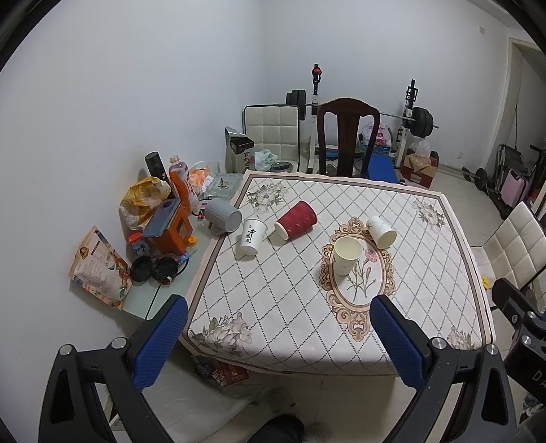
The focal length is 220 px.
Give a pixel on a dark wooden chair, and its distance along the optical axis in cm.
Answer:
(346, 134), 136.4 cm

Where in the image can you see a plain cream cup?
(346, 254)

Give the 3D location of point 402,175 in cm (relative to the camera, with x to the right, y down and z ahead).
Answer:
(151.2, -55.2, 224.0)

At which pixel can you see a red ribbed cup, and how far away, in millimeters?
[296, 220], 664 millimeters

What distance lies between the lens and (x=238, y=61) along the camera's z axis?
1247 mm

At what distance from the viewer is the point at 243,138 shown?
4.473 ft

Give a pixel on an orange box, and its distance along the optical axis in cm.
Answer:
[169,229], 59.8 cm

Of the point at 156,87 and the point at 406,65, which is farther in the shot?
the point at 406,65

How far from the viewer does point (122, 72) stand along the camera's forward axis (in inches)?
17.89

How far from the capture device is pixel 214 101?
1087 millimetres

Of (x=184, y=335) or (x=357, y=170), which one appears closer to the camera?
(x=184, y=335)

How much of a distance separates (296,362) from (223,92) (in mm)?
1380

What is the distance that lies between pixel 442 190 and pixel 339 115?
1.793 metres

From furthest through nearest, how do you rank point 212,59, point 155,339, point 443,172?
point 443,172 → point 212,59 → point 155,339

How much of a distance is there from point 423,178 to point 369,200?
6.168ft

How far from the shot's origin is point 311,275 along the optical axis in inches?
23.47

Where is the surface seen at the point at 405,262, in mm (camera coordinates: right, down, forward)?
(413, 125, 596)

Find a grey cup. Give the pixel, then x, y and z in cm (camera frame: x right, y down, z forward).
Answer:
[222, 216], at (-15.8, -1.7, 68.9)

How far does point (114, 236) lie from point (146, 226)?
0.432 feet

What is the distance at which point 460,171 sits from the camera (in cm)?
229.2

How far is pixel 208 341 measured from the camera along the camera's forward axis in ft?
1.583

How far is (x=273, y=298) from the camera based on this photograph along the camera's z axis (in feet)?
1.821

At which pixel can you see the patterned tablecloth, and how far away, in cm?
(311, 311), 52.0 cm
